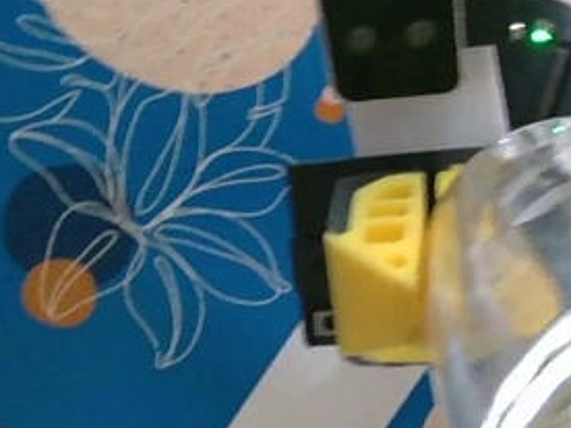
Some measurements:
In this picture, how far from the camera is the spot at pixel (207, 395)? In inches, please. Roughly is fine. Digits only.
29
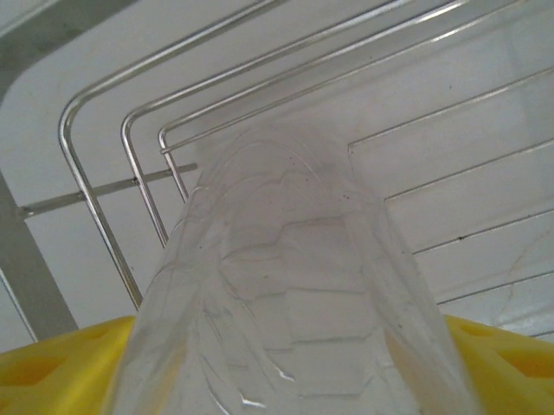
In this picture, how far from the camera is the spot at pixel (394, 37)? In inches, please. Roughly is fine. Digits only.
7
